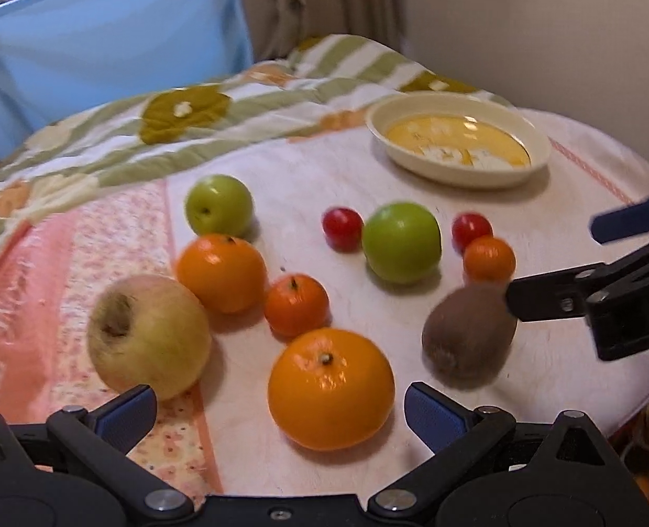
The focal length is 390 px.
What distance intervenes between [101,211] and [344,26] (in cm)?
129.9

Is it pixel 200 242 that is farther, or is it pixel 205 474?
pixel 200 242

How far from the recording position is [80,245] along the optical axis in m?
0.327

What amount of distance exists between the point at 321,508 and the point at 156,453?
0.550 ft

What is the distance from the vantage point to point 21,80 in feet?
3.397

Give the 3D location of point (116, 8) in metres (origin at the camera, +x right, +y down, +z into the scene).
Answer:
(-0.724, -0.976, 1.071)

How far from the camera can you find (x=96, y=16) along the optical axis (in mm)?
1052

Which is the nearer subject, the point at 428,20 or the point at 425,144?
the point at 425,144

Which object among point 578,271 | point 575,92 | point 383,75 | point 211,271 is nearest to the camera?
point 578,271

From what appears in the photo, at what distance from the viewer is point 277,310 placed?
227 mm

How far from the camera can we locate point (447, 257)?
28.2cm

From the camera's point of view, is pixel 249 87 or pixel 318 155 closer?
pixel 318 155

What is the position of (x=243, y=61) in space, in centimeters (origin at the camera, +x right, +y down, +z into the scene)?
(-30.8, -83.9, 143.8)

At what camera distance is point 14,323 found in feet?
0.766

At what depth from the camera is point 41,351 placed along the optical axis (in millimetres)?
233

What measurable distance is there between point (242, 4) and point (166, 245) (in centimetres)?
125.1

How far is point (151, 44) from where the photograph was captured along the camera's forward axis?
122.3 cm

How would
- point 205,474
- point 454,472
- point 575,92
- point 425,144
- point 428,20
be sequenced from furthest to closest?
point 428,20, point 575,92, point 425,144, point 205,474, point 454,472

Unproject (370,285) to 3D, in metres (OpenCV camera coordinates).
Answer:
(0.031, 0.015, 0.266)

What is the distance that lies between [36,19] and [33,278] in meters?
1.366

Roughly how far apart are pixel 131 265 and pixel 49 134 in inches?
42.94

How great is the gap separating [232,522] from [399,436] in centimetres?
15.4

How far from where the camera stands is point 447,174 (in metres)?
0.324
